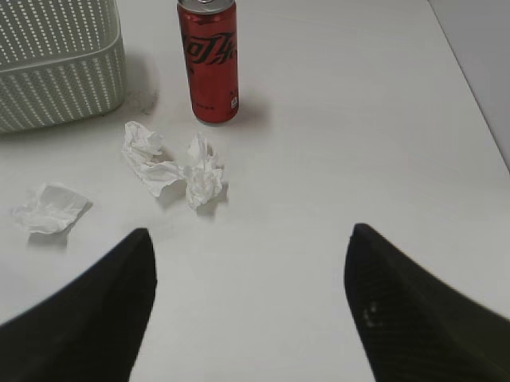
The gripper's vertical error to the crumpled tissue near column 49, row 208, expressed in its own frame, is 114 millimeters down.
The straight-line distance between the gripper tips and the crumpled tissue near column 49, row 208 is 333 millimeters.
